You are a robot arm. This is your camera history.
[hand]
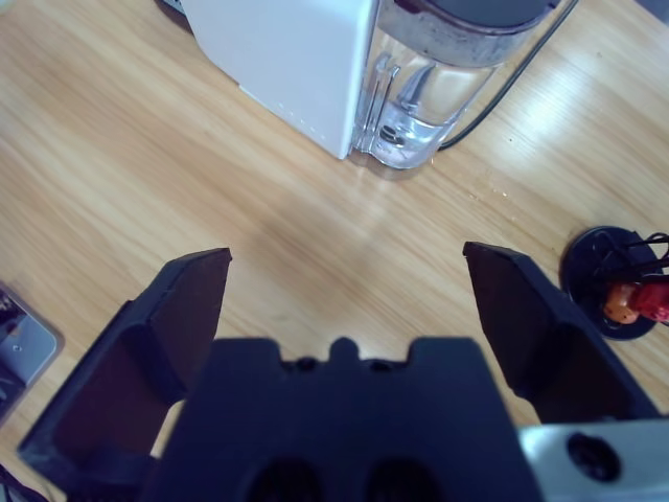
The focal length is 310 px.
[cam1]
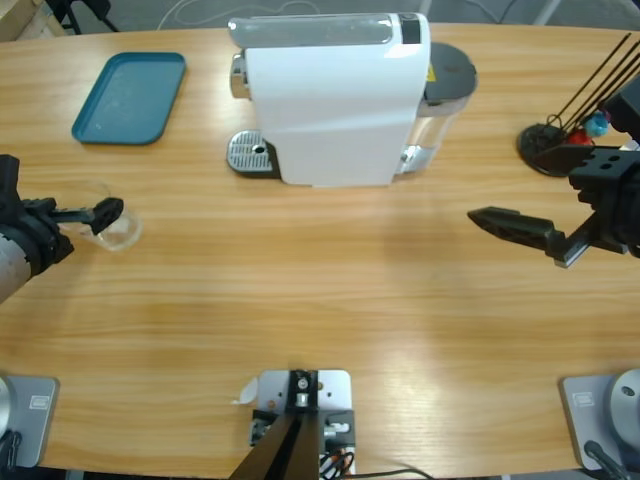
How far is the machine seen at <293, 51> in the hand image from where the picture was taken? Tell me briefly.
It's 0.208 meters away.
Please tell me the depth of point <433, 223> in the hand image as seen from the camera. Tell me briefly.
Roughly 0.297 meters.
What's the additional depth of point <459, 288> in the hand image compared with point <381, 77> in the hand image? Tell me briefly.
That's about 0.099 meters.
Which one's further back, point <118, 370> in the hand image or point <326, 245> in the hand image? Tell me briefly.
The more distant is point <326, 245> in the hand image.
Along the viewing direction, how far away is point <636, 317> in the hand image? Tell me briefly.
It's 0.251 meters away.
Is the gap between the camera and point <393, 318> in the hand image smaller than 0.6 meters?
Yes
